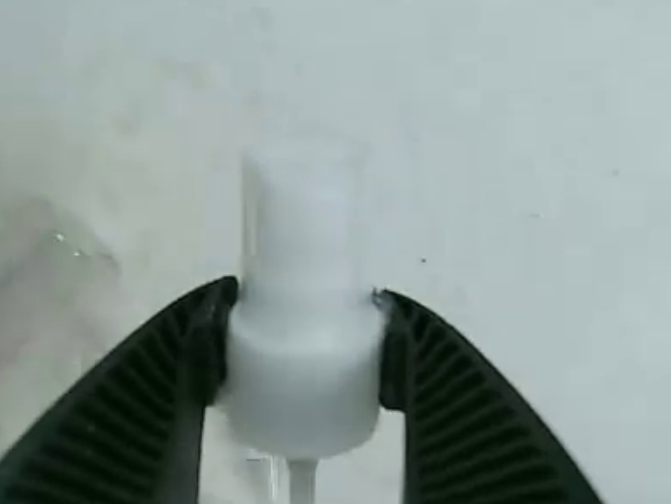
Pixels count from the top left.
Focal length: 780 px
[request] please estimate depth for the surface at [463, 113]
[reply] Its depth is about 31.2 cm.
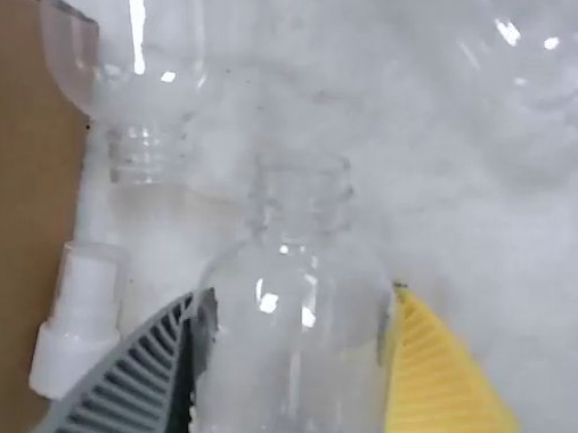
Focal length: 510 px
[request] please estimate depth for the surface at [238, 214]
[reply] Its depth is about 15.4 cm.
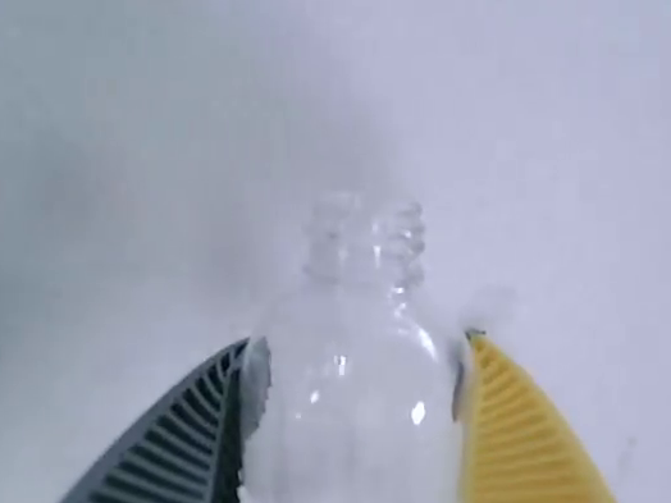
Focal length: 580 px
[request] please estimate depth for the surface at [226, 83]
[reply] Its depth is about 17.9 cm.
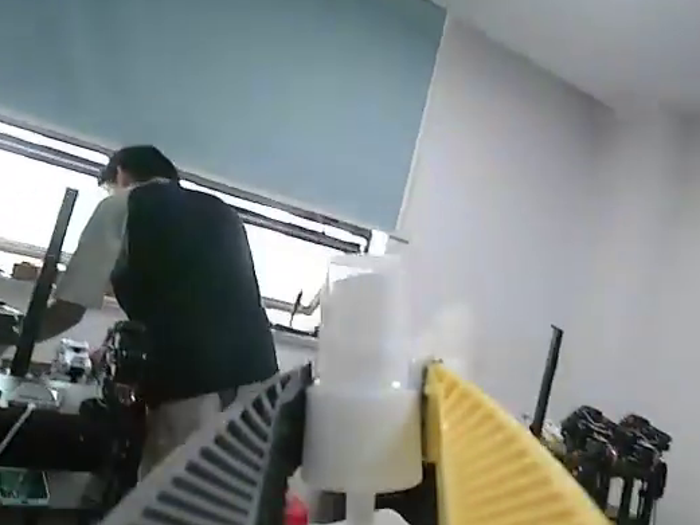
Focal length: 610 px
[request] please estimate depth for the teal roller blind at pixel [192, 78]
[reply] Its depth is about 245.2 cm.
